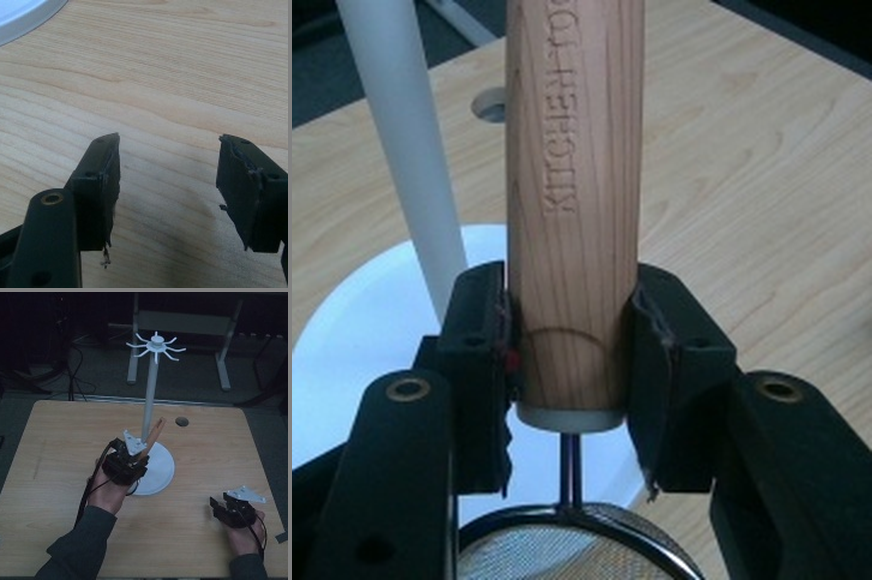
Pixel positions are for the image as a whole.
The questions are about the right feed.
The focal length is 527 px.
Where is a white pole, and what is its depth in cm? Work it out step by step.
Position in the image: (402, 155)
Edges: (388, 160), (443, 143)
Size in pixels = √((443 - 388)² + (160 - 143)²) = 58 px
Real size ≈ 1.9 cm
Distance from the camera = focal length × real size / size in pixels = 527 × 1.9 / 58 = 17.3 cm
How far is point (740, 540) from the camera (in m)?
0.072
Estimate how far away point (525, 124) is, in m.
0.091
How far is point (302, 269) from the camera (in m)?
0.347
